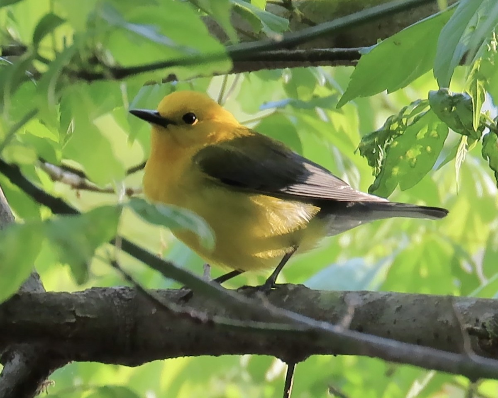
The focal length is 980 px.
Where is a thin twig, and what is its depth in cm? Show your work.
Location: (80, 180)
Endpoints: (39, 166), (141, 192)
Apparent span = sqrt((141 - 39)^2 + (192 - 166)^2) = 105 px
Actual span ≈ 4.6 cm
Distance from the camera = focal length * actual span / apparent span = 980 * 4.6 / 105 = 42.9 cm
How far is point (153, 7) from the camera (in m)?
0.239
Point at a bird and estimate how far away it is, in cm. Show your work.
Location: (249, 187)
Endpoints: (129, 110), (440, 217)
Apparent span = sqrt((440 - 129)^2 + (217 - 110)^2) = 329 px
Actual span ≈ 14.1 cm
Distance from the camera = focal length * actual span / apparent span = 980 * 14.1 / 329 = 42.0 cm
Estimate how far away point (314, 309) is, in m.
0.314
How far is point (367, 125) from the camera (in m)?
0.410
